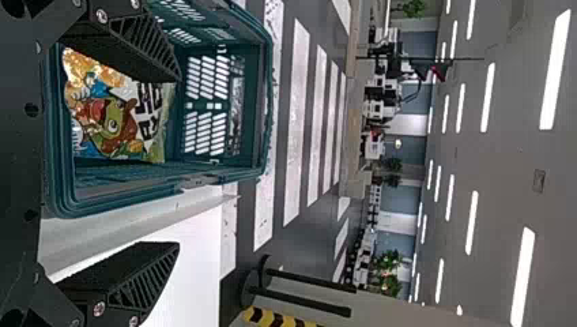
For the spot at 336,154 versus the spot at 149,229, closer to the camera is the spot at 149,229.
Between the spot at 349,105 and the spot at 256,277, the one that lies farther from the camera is the spot at 349,105.
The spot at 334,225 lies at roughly 6.50 m from the camera.
